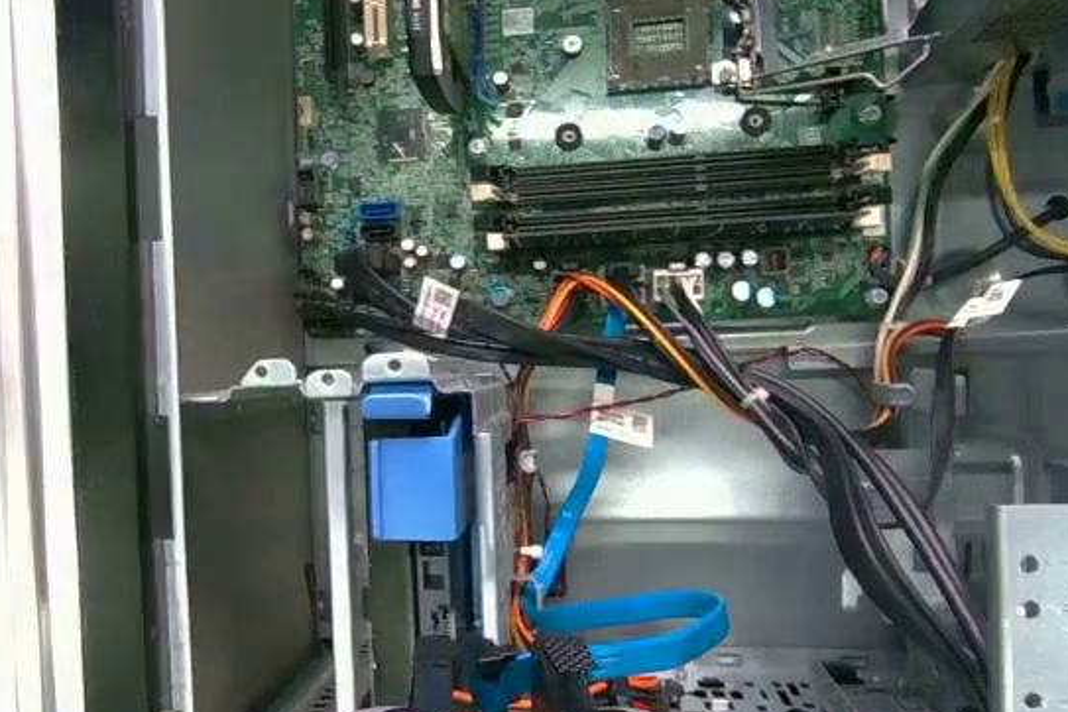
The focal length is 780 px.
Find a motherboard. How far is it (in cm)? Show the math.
Location: (557, 81)
Opposite edges: (297, 106), (891, 106)
Size in pixels = 891 − 297 = 594 px
Actual size ≈ 24.7 cm
Distance = focal length × actual size / size in pixels = 780 × 24.7 / 594 = 32.4 cm
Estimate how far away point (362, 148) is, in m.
0.347
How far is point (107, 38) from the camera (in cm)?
19.5
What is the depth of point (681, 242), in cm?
31.6
